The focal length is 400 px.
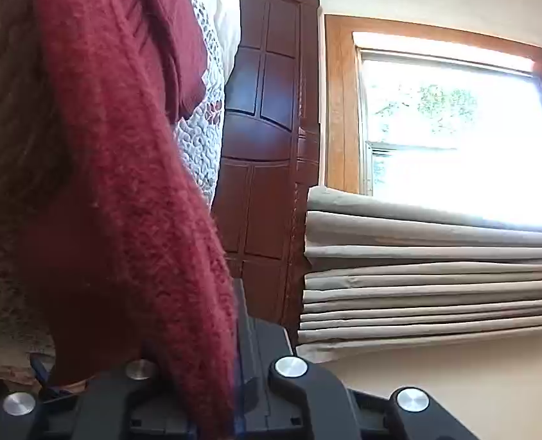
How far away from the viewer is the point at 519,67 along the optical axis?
1744 millimetres

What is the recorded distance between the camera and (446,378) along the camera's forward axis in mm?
1224

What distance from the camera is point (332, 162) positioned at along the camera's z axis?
152.5 cm

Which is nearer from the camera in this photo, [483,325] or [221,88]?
[221,88]

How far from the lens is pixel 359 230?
1.297m

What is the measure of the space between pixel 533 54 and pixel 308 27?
1.309 metres

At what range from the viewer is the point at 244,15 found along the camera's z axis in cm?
160.2

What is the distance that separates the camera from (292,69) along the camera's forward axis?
5.175 feet

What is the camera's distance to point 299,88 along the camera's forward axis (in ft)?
5.101

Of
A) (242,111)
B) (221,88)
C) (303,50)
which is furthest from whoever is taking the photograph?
(303,50)

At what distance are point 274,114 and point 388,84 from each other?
0.685 m

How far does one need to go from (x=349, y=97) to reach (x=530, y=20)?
1433 mm

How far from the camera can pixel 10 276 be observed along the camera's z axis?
0.320 meters

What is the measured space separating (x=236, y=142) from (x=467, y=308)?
3.308 ft

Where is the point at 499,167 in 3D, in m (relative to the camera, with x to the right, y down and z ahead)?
(1.080, -0.219, 1.614)

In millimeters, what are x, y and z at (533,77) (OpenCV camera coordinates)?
(1523, -749, 1756)

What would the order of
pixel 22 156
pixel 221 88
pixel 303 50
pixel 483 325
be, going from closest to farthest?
pixel 22 156 < pixel 221 88 < pixel 483 325 < pixel 303 50

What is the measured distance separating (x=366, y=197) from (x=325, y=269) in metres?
0.277

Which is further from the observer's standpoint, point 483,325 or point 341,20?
point 341,20

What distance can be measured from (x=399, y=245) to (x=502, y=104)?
1108mm

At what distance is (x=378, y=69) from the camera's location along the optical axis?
5.960 ft

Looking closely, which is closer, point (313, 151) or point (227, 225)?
point (227, 225)

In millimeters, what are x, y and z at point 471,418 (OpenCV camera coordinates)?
(755, 727, 1174)
